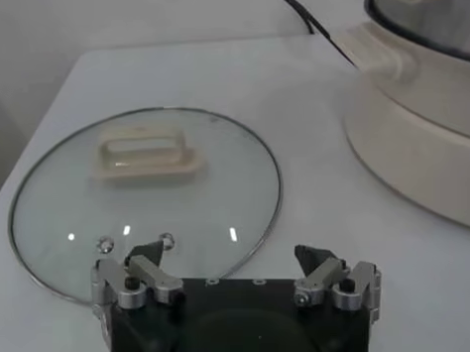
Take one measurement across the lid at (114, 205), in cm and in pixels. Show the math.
Real size ≈ 26.7 cm
Opposite edges: (9, 227), (279, 173)
Size in pixels = √((279 − 9)² + (227 − 173)²) = 275 px
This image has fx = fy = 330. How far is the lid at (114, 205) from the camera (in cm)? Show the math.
Distance from the camera = focal length × real size ÷ size in pixels = 330 × 26.7 ÷ 275 = 32.0 cm
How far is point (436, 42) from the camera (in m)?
0.230
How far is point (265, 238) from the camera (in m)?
0.283
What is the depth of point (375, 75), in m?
0.255
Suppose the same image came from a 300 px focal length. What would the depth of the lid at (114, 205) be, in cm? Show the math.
Distance from the camera = focal length × real size ÷ size in pixels = 300 × 26.7 ÷ 275 = 29.1 cm
